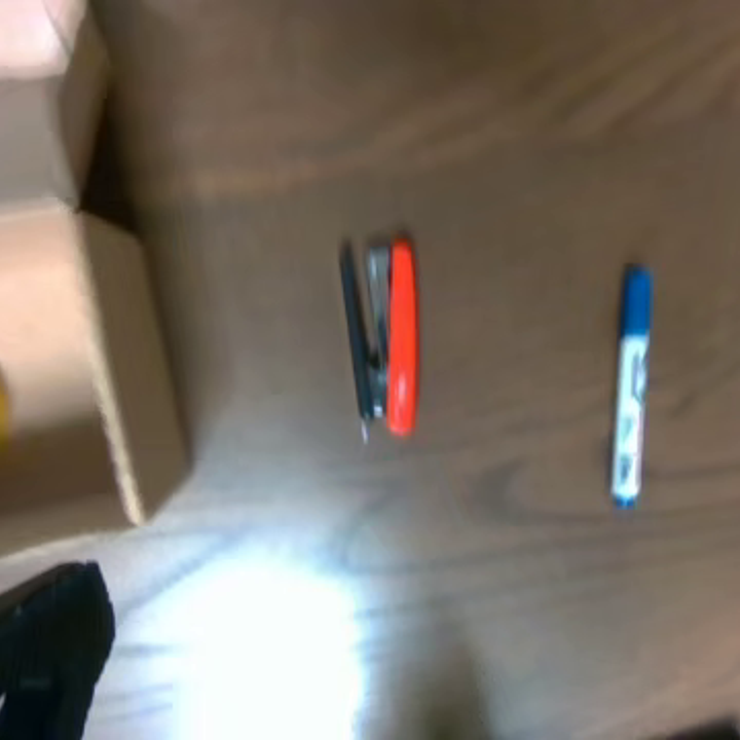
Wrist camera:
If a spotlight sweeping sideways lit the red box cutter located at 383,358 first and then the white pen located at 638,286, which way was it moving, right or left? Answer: Right
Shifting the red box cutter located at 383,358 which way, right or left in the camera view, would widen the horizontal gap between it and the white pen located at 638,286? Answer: Left
